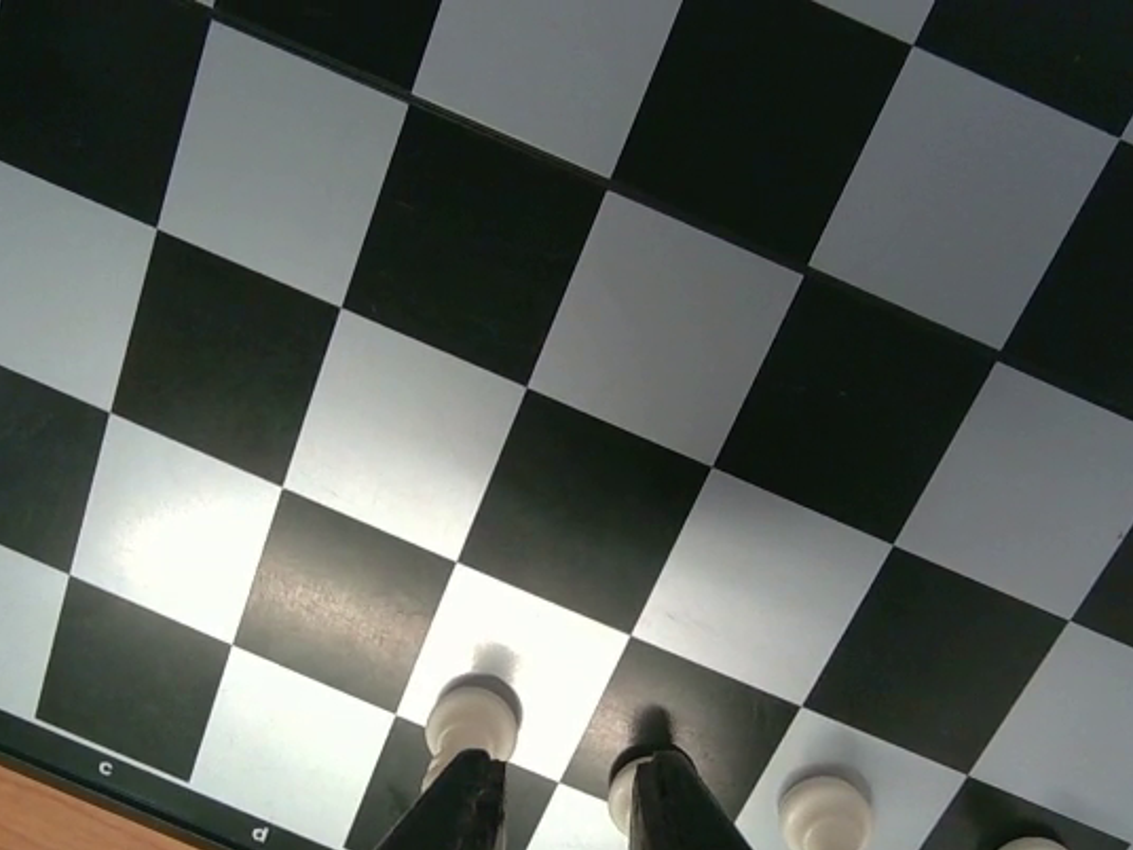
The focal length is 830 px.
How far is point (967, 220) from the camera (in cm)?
11.8
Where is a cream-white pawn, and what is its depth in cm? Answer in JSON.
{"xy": [470, 717], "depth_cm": 14.0}
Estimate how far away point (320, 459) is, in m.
0.137
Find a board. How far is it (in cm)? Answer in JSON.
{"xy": [743, 381], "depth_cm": 12.7}
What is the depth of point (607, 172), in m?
0.121
